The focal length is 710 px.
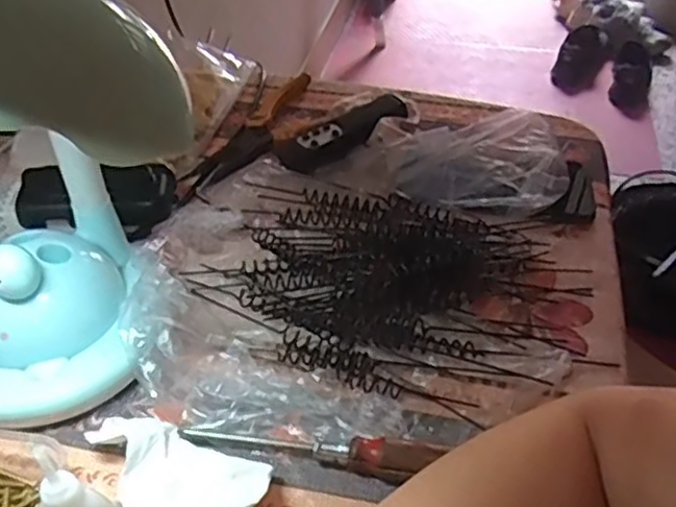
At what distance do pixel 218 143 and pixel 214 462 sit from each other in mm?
335

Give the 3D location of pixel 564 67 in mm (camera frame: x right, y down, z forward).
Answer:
(738, -607, 2314)

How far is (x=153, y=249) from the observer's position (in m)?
0.47

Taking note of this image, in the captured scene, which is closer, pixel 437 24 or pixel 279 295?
pixel 279 295

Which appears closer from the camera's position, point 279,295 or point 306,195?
point 279,295

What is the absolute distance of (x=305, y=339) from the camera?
0.45 metres

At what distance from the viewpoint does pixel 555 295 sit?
48.1 cm

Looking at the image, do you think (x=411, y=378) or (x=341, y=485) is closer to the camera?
(x=341, y=485)

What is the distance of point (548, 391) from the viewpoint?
16.71 inches

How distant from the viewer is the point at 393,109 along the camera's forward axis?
599 mm

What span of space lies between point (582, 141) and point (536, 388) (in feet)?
0.94

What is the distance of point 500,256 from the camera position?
0.50m

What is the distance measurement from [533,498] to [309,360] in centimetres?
17.6

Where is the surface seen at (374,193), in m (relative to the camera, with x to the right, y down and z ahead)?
(0.028, -0.047, 0.554)

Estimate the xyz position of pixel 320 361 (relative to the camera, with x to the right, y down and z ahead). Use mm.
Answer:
(-11, 67, 439)

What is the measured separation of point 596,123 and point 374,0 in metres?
0.92

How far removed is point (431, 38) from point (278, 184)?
88.88 inches

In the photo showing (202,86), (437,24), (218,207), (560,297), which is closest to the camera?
(560,297)

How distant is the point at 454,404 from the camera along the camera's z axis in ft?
1.36

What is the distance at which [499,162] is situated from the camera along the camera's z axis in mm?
523

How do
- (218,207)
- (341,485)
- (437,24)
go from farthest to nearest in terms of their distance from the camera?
(437,24) → (218,207) → (341,485)

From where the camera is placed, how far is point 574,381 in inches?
17.23

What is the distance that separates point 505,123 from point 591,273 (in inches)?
4.83
